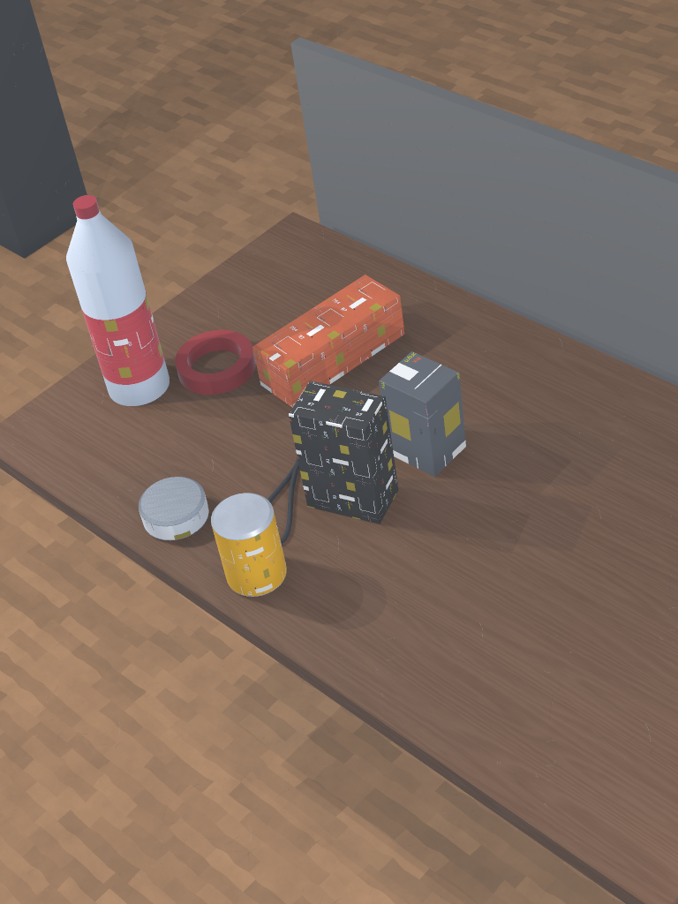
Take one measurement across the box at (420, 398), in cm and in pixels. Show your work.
True size ≈ 15.2 cm
Opposite edges: (416, 354), (428, 473)
Size in pixels = √((428 - 416)² + (473 - 354)²) = 120 px
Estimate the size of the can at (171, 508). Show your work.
True size ≈ 8.2 cm
Opposite edges: (142, 518), (205, 497)
Size in pixels = √((205 - 142)² + (518 - 497)²) = 66 px
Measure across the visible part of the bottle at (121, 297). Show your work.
True size ≈ 8.5 cm
Opposite edges: (82, 309), (144, 291)
Size in pixels = √((144 - 82)² + (309 - 291)²) = 65 px
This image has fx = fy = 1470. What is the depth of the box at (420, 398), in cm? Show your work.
Depth = focal length · true size / size in pixels = 1470 · 15.2 / 120 = 186.2 cm
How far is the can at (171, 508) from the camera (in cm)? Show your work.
Depth = focal length · true size / size in pixels = 1470 · 8.2 / 66 = 182.6 cm
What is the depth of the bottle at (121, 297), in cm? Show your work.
Depth = focal length · true size / size in pixels = 1470 · 8.5 / 65 = 192.2 cm
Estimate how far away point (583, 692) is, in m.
1.603
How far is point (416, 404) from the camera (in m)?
1.791
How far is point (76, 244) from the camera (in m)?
1.872
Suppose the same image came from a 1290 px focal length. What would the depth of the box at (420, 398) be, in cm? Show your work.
Depth = focal length · true size / size in pixels = 1290 · 15.2 / 120 = 163.4 cm
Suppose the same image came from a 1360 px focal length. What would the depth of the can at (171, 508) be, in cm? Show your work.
Depth = focal length · true size / size in pixels = 1360 · 8.2 / 66 = 169.0 cm
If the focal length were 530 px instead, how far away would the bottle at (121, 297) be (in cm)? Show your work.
Depth = focal length · true size / size in pixels = 530 · 8.5 / 65 = 69.3 cm
